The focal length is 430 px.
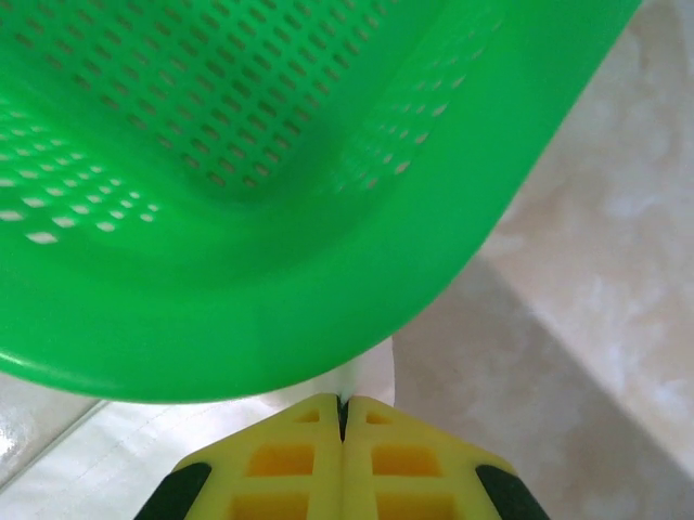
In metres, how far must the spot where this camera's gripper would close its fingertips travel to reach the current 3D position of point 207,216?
0.088

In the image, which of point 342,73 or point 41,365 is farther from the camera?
point 342,73

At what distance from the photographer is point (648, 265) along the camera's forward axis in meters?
0.190

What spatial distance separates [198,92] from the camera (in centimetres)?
15.5

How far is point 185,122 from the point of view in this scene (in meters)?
0.154

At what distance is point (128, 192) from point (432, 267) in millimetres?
101

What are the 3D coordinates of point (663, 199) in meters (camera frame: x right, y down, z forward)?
(0.146, -0.029, 0.190)

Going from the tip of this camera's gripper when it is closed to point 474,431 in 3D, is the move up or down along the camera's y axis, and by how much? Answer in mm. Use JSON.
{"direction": "down", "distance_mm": 37}

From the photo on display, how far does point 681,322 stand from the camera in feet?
0.634

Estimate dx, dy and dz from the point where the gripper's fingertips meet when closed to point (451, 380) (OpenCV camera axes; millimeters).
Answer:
(46, 15, 85)

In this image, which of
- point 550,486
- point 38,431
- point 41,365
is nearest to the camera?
point 41,365

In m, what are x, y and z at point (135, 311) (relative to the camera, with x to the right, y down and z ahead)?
(-0.036, 0.008, 0.074)

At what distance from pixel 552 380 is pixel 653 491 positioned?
0.074 metres

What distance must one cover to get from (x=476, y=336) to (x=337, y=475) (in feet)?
0.432

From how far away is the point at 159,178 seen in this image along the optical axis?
0.150 m

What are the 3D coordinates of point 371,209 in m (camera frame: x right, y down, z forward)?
(0.006, -0.011, 0.085)

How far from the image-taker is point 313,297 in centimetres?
7.7

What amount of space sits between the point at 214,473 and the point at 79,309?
3.6cm

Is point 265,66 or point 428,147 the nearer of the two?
point 428,147

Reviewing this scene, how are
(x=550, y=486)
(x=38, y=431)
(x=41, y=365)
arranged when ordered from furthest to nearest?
1. (x=550, y=486)
2. (x=38, y=431)
3. (x=41, y=365)

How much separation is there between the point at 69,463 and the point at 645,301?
0.815 ft

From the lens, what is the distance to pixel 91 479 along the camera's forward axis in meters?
0.160

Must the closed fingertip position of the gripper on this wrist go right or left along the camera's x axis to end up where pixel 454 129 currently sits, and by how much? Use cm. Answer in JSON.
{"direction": "right", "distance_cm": 2.2}

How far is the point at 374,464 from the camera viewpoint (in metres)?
0.069

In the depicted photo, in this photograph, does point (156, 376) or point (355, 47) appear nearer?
point (156, 376)

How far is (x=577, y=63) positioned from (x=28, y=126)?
0.495 ft

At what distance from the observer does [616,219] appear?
0.615ft
